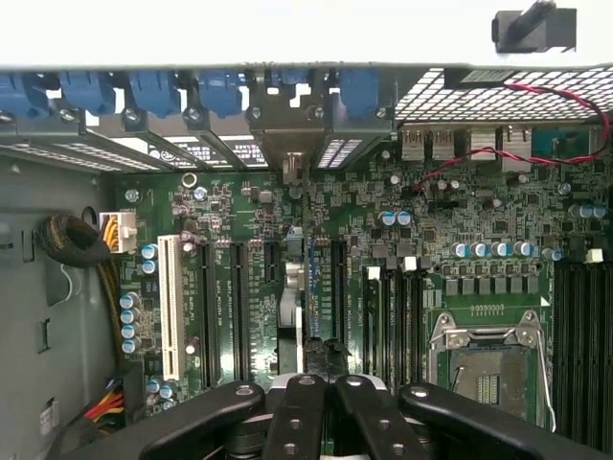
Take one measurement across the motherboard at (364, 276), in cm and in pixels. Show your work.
True size ≈ 27.4 cm
Endpoints: (122, 269), (555, 283)
Apparent size = √((555 - 122)² + (283 - 269)²) = 433 px
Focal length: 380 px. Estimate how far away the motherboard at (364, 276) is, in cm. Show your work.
Distance = focal length · true size / apparent size = 380 · 27.4 / 433 = 24.0 cm
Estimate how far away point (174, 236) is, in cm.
22.2
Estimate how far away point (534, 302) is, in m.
0.24
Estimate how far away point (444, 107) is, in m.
0.17
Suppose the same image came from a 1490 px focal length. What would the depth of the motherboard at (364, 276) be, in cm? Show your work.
Distance = focal length · true size / apparent size = 1490 · 27.4 / 433 = 94.3 cm
